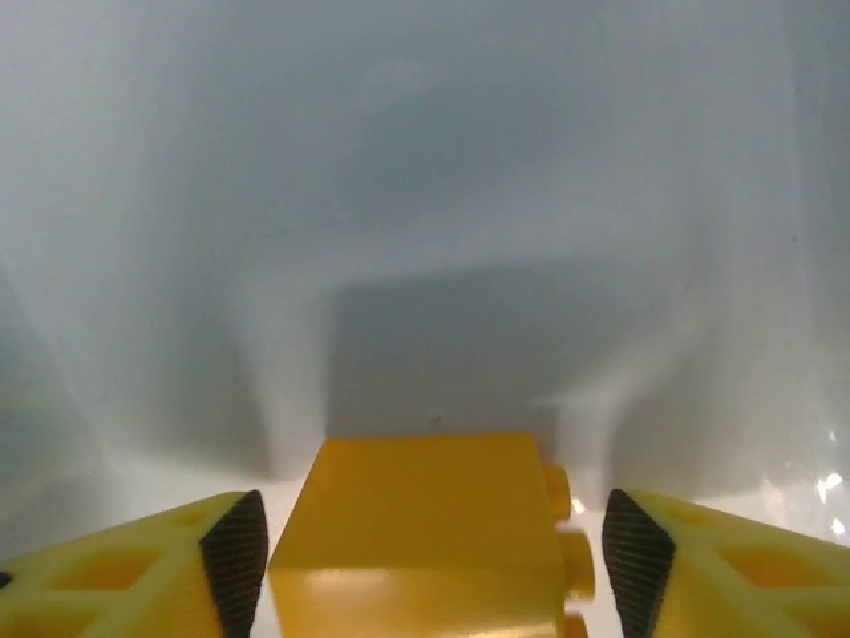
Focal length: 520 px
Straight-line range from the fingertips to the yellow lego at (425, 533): 2.4 cm.
